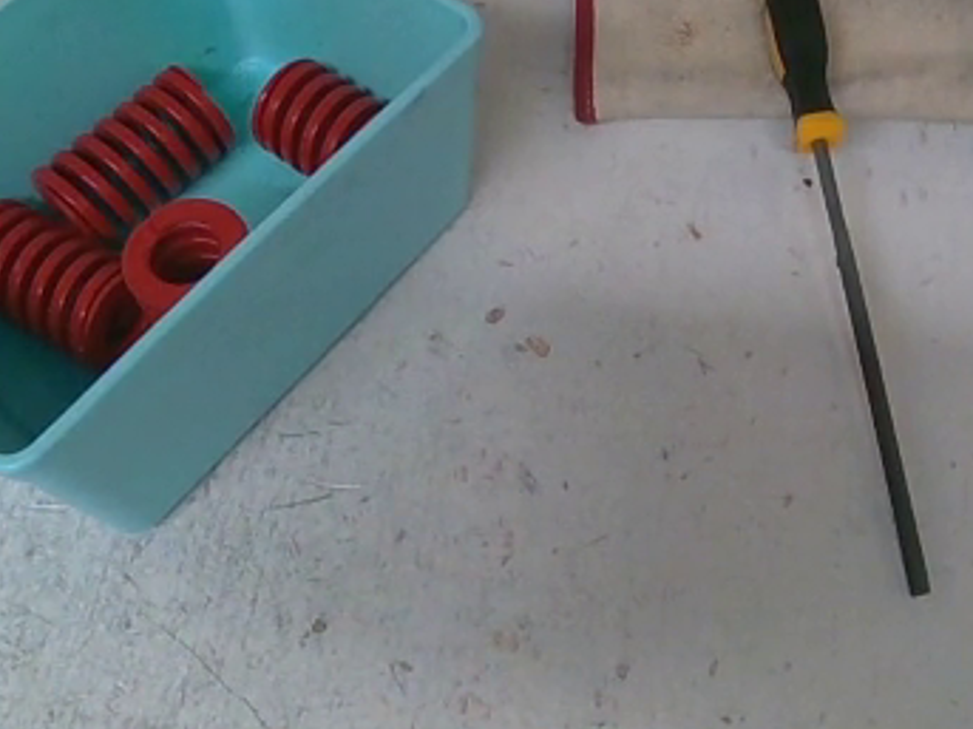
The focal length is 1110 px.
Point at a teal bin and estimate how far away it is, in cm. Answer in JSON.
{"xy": [296, 310], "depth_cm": 26.2}
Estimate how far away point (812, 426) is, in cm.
27.1
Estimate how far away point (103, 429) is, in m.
0.22
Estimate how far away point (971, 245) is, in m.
0.29
